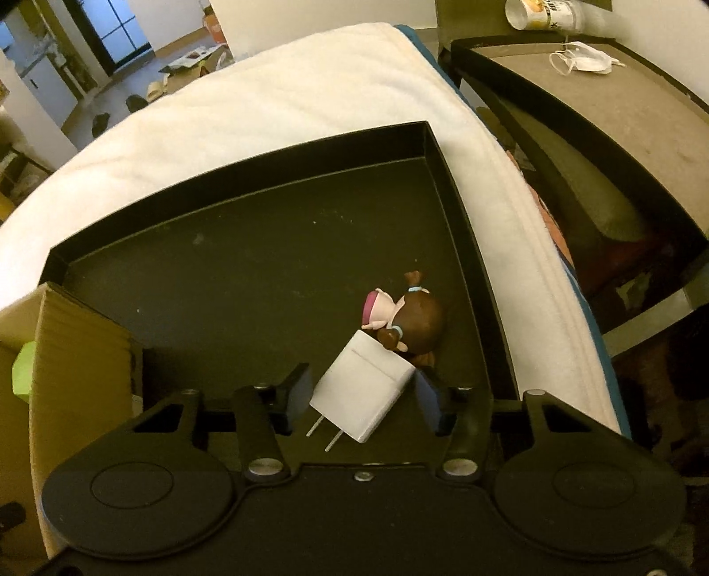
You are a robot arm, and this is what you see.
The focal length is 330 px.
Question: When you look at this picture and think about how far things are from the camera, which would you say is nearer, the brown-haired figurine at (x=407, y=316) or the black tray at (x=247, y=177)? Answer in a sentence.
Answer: Of the black tray at (x=247, y=177) and the brown-haired figurine at (x=407, y=316), the one nearer the lens is the brown-haired figurine.

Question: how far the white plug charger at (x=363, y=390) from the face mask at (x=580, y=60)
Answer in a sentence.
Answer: The white plug charger at (x=363, y=390) and the face mask at (x=580, y=60) are 48.1 centimetres apart.

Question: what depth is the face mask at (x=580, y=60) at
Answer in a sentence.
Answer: The face mask at (x=580, y=60) sits 28.9 centimetres from the camera.

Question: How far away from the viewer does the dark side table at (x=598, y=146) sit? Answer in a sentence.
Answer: The distance between the lens and the dark side table at (x=598, y=146) is 20.1 centimetres.

